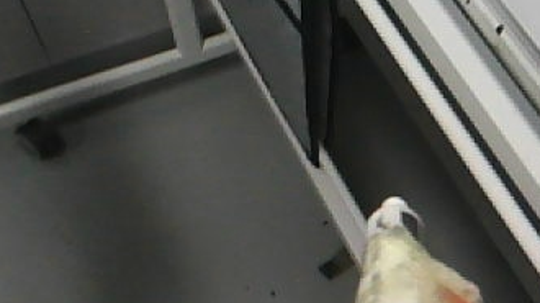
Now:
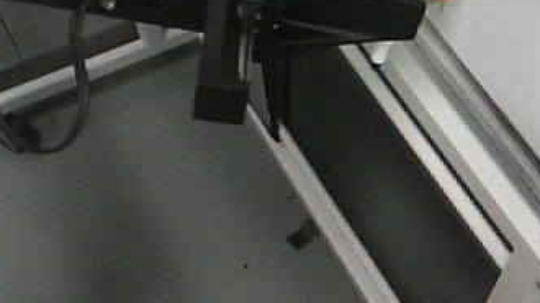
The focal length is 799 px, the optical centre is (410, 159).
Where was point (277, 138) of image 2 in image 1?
[316, 163]
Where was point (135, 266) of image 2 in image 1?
[153, 286]
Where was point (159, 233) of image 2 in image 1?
[182, 252]
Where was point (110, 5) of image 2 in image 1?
moved
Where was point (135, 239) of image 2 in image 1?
[155, 258]
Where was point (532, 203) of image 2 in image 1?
out of view
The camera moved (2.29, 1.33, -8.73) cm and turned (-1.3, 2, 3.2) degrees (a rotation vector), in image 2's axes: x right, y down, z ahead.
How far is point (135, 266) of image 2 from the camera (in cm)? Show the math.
Same point in image 1: (153, 286)
Lens distortion: small
Without the rotation = (153, 286) rotated by (1.3, -2, -3.2) degrees = (130, 284)
Disparity in y = 284 − 266 = 18 px
Pixels from centre = 284 − 159 = 125 px
Depth = (focal length × move down − pixels from centre × move ahead) ÷ disparity = (799 × 1.33 − 125 × (-8.73)) ÷ 18 = (1062.67 − (-1091.25)) ÷ 18 = 2153.92 ÷ 18 = 119.7 cm
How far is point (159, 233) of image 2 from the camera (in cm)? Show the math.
Same point in image 1: (182, 252)
Lens distortion: small
Without the rotation = (182, 252) rotated by (1.3, -2, -3.2) degrees = (157, 248)
Disparity in y = 248 − 233 = 15 px
Pixels from centre = 248 − 159 = 89 px
Depth = (focal length × move down − pixels from centre × move ahead) ÷ disparity = (799 × 1.33 − 89 × (-8.73)) ÷ 15 = (1062.67 − (-776.97)) ÷ 15 = 1839.64 ÷ 15 = 122.6 cm
